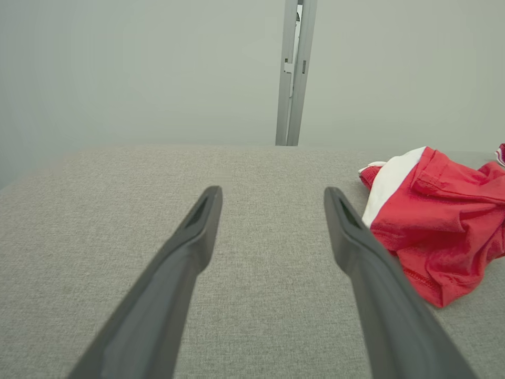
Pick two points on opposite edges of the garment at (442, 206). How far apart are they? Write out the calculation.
Physical size ≈ 14.7 cm
Edges: (402, 155), (487, 264)
Size in the image = √((487 − 402)² + (264 − 155)²) = 138 px
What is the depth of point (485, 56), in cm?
75.3
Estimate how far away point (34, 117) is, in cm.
74.0
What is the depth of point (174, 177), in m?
0.376
